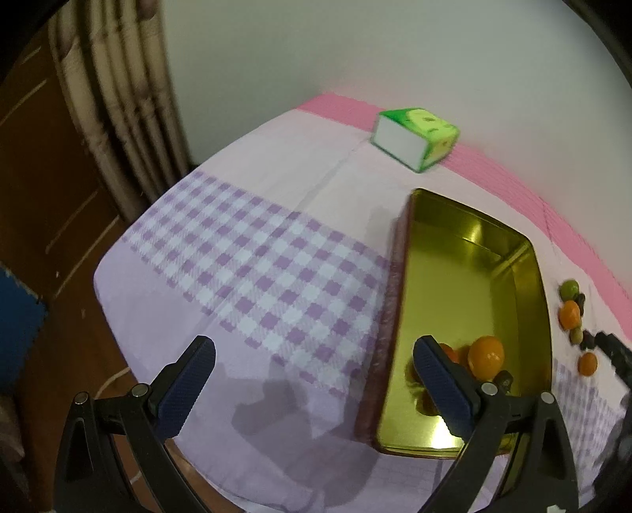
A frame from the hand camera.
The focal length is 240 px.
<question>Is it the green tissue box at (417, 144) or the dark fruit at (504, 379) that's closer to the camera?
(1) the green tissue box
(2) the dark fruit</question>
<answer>(2)</answer>
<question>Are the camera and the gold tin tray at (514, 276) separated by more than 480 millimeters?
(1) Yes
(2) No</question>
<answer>(2)</answer>
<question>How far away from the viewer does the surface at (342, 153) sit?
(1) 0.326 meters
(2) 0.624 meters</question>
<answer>(1)</answer>
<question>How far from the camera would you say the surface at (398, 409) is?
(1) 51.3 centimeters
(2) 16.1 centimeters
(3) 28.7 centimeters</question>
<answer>(2)</answer>
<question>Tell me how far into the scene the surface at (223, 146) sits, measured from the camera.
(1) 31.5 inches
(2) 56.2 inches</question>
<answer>(1)</answer>
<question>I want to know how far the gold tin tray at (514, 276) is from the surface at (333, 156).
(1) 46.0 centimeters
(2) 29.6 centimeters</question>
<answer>(2)</answer>
